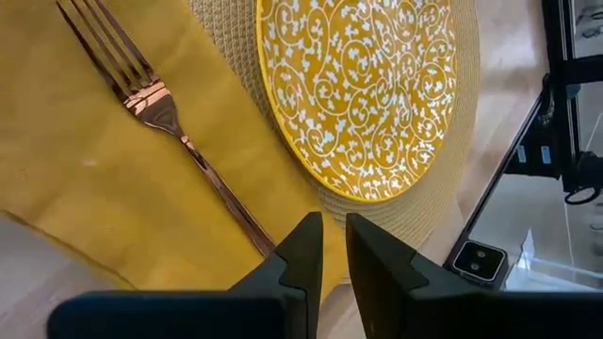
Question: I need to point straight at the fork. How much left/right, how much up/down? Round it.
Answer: left by 0.08 m; up by 0.04 m

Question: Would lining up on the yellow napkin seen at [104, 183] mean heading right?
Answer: no

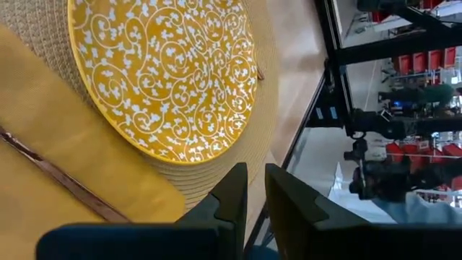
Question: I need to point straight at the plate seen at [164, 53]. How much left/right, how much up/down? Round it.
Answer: left by 0.07 m; up by 0.05 m

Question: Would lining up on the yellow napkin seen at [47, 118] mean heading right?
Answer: no

